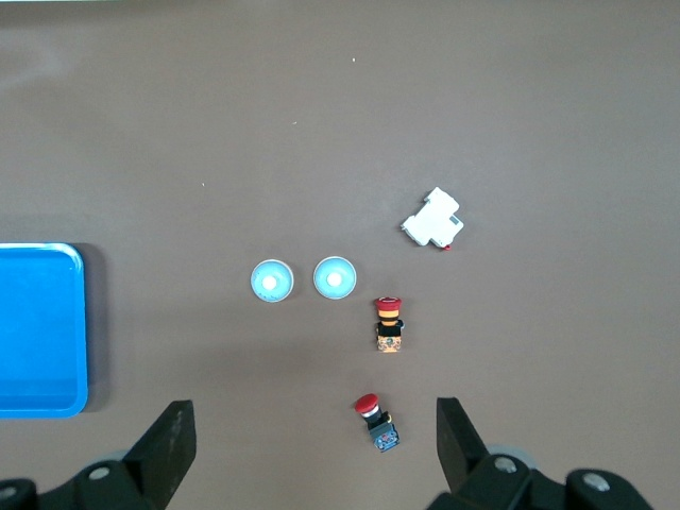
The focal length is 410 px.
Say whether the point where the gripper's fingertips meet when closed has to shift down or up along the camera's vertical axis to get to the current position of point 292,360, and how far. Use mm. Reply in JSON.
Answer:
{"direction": "down", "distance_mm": 100}

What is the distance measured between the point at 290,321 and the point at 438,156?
0.334m

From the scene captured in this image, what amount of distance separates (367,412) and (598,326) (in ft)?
1.224

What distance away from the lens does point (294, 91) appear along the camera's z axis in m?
0.616

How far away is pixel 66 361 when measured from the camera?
25.05 inches

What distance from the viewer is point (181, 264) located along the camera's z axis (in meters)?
0.629

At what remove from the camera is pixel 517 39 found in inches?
23.81

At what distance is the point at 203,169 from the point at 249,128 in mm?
94

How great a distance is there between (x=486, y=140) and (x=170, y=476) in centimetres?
60.3

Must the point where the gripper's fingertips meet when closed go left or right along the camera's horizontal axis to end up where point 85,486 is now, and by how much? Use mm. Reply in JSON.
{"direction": "left", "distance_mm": 52}

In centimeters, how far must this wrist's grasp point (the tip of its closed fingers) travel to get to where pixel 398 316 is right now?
47.2

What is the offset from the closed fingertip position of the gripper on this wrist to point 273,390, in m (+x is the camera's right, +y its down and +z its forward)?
(-0.096, 0.147, 0.469)

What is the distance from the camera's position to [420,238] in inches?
23.11

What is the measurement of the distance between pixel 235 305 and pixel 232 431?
0.652 ft

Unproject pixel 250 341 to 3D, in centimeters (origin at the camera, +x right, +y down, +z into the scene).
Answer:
(-14.2, 13.0, 63.1)

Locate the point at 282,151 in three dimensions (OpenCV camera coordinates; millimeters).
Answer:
(-91, -159, 620)

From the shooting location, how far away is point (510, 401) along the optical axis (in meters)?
0.625

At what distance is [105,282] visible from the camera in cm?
63.3

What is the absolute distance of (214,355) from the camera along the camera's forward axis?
24.94 inches

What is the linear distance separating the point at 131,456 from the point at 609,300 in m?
0.682

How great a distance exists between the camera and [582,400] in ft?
2.041

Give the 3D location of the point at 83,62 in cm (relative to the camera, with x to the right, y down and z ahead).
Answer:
(-39.6, -29.7, 62.2)
